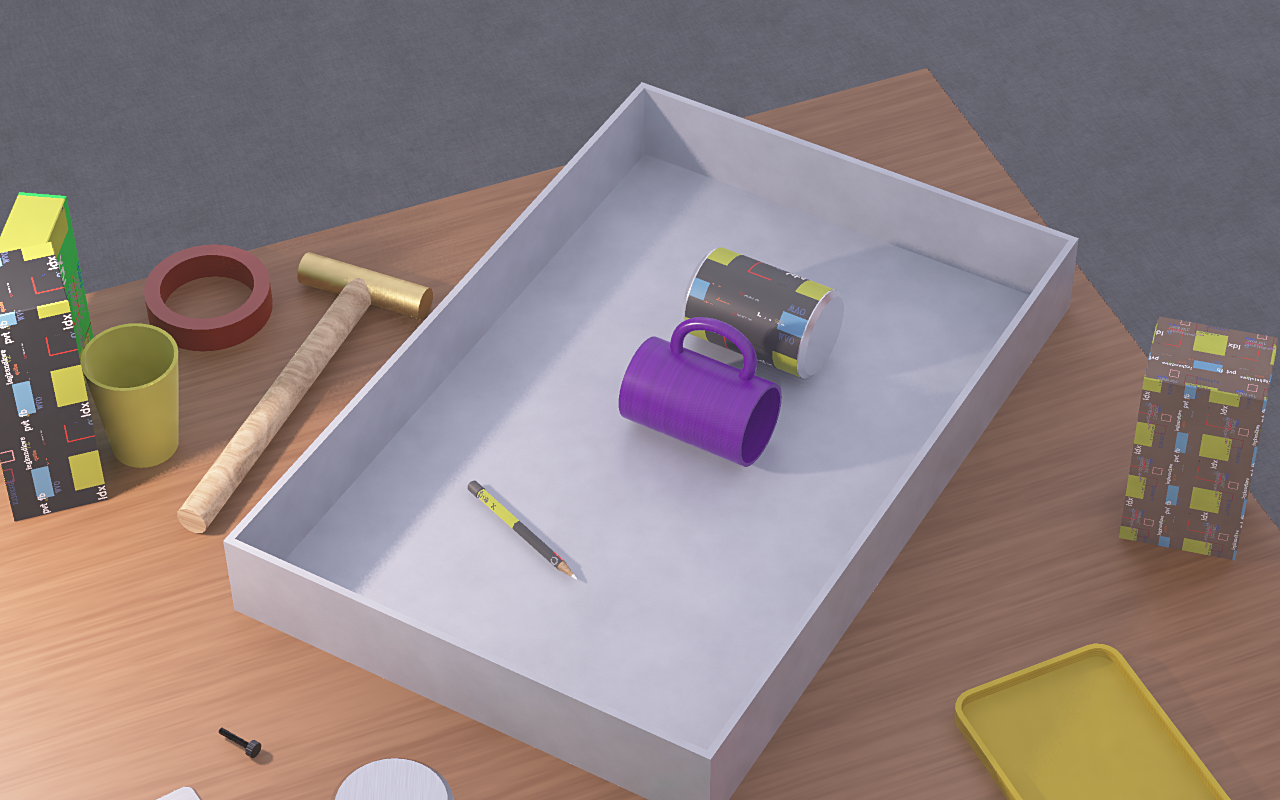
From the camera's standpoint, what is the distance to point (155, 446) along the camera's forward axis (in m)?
2.256

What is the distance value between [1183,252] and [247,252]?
1362 mm

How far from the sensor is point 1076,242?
233.6 cm

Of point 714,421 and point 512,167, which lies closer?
point 714,421

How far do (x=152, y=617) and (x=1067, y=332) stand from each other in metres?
0.761

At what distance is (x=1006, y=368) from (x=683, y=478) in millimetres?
266

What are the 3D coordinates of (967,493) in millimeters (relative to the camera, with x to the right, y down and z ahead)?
(249, 71, 2244)

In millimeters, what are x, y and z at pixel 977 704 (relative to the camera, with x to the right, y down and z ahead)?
(240, 216, 2095)

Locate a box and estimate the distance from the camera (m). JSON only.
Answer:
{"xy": [1197, 437], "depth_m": 2.117}

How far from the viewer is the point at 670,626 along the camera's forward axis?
2.149 m

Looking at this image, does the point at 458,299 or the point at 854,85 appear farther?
the point at 854,85

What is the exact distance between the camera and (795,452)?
2273 millimetres

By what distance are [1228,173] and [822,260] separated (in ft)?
3.938

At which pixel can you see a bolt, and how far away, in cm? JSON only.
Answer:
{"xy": [249, 747], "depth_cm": 206.3}

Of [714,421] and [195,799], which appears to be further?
[714,421]

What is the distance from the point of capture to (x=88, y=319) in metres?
2.329

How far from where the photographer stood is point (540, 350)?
235.5 cm

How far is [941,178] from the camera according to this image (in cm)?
250.4

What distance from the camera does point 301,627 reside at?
84.05 inches
